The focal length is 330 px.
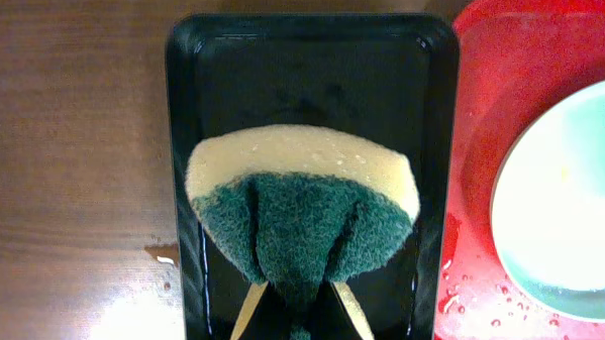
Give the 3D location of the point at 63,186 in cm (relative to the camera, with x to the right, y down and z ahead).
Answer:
(-20.3, 1.4, 27.7)

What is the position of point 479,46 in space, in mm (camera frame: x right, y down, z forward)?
(130, -90, 238)

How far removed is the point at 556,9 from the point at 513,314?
0.242 m

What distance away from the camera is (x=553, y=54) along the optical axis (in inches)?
9.33

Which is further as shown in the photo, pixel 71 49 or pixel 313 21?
pixel 71 49

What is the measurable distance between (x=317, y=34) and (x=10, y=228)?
0.309m

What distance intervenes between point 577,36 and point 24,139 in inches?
17.21

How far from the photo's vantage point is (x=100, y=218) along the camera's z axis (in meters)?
0.280

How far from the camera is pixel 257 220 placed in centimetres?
8.1

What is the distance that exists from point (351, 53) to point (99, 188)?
0.764 ft

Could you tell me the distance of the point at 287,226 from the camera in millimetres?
79

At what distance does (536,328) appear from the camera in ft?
0.908

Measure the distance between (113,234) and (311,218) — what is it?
0.265 meters

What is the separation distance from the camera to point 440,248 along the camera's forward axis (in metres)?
0.232

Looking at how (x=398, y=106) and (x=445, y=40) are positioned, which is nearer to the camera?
(x=445, y=40)

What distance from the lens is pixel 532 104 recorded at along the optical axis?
0.245m

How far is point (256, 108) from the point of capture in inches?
9.95

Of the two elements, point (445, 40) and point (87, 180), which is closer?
point (445, 40)

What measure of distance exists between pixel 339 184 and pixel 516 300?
28.0 centimetres

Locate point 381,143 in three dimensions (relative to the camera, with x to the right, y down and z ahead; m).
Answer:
(0.061, -0.020, 0.253)

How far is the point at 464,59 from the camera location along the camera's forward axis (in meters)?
0.240
